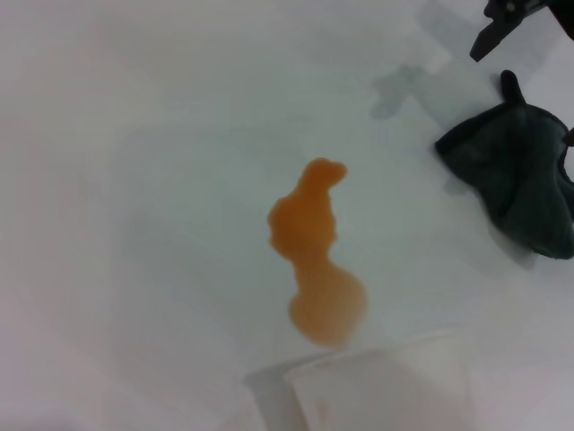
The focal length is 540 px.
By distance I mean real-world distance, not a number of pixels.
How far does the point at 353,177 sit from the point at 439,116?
0.104 m

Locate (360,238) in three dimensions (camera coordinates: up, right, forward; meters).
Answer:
(-0.011, 0.044, 0.303)

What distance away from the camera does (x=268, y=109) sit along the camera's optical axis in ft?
1.091

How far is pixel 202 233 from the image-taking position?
270mm

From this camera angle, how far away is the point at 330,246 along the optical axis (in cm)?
29.3

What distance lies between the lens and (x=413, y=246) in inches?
12.35

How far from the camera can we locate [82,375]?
8.55 inches

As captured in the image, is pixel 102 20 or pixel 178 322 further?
pixel 102 20

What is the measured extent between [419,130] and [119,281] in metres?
0.227

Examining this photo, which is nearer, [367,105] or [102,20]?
[102,20]

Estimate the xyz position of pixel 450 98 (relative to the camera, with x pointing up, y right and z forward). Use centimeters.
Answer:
(8.8, 12.5, 40.4)

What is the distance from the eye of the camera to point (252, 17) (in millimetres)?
373

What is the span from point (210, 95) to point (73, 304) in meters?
0.149

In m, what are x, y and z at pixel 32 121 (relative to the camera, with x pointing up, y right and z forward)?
(0.047, -0.122, 0.271)

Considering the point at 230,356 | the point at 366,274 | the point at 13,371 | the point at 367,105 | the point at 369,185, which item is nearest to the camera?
the point at 13,371

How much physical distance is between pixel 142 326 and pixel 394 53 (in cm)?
28.2

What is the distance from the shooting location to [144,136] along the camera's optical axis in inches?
11.39

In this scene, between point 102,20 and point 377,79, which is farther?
point 377,79

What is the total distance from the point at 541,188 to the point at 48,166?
0.276m

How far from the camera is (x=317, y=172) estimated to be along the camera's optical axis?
1.043 feet

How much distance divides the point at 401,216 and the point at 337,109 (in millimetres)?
84

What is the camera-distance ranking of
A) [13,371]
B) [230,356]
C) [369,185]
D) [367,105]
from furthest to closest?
[367,105] > [369,185] > [230,356] > [13,371]

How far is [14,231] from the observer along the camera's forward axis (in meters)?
0.239
